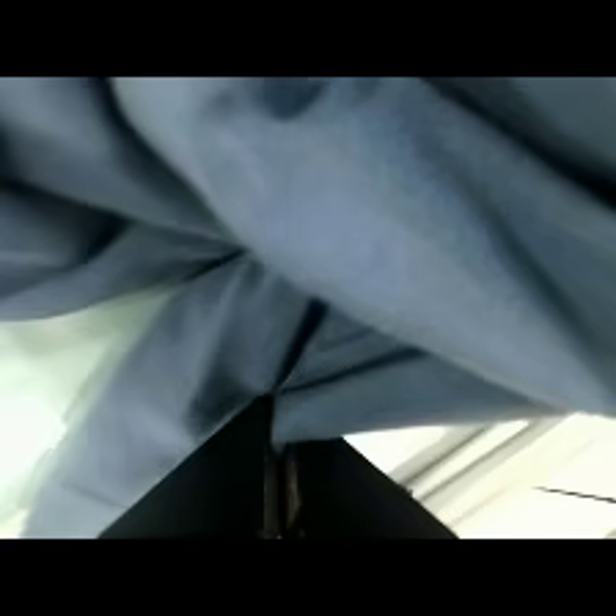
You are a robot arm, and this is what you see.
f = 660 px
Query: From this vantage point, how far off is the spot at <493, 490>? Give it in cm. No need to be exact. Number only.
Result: 23
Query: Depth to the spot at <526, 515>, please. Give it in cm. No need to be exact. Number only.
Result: 25
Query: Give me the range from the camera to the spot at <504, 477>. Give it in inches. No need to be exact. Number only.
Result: 9
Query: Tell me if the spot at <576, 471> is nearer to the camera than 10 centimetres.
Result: No
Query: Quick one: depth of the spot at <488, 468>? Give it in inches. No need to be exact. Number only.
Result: 9
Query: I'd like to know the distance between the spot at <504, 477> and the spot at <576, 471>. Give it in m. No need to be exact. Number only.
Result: 0.04
